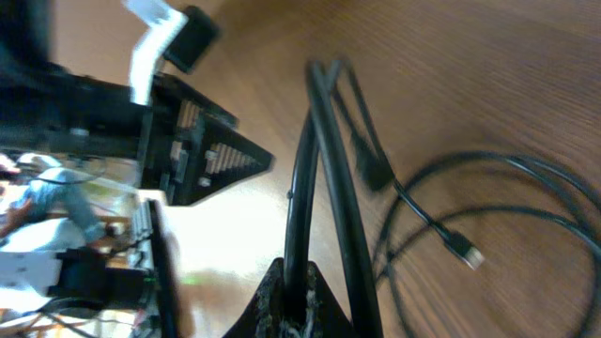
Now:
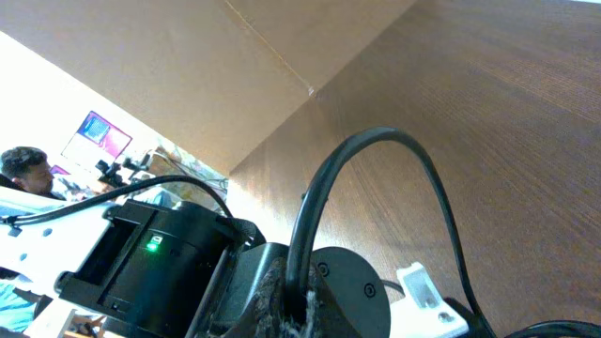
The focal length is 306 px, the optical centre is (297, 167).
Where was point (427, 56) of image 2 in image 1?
out of view
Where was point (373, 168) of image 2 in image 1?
[277, 91]
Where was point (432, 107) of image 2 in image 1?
[325, 16]
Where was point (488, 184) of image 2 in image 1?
[384, 82]
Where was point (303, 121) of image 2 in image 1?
hidden
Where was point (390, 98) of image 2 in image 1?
[284, 15]
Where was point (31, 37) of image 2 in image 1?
out of view
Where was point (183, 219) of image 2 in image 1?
moved
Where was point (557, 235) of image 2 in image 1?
[443, 114]
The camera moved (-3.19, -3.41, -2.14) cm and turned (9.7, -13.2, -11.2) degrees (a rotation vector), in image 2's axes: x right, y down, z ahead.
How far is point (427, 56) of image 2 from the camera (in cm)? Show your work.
Same point in image 1: out of view, so can't triangulate
Estimated depth ~ 63.2 cm
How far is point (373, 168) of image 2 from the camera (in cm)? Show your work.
Same point in image 1: (277, 91)
Lens distortion: small
Corrected for the turn = (277, 91) rotated by (-9.7, 13.2, 11.2) degrees = (357, 148)
Disparity in y = 148 - 168 = -20 px
Pixels from centre = 148 - 167 = -19 px
Depth = (focal length * move down - pixels from centre * move ahead) / disparity = (306 * (-3.41) - (-19) * (-2.14)) / (-20) = (-1043.46 - 40.66) / (-20) = -1084.12 / (-20) = 54.2 cm
